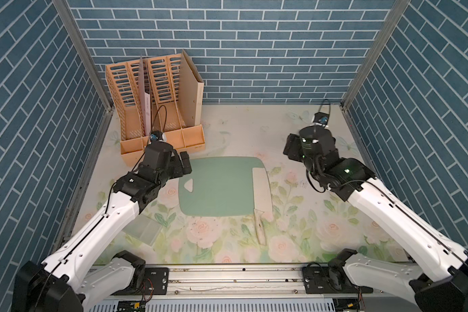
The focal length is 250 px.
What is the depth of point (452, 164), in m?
0.705
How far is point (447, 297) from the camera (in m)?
0.392
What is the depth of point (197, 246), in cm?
82.0
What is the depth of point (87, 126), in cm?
108.8
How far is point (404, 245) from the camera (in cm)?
45.2
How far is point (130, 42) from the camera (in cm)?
101.6
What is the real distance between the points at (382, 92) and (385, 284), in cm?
73.4
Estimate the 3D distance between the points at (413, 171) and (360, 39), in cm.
53.6
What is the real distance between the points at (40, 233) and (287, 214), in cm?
81.9
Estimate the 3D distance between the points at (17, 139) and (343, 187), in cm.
84.7
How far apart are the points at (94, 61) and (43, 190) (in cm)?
56.2
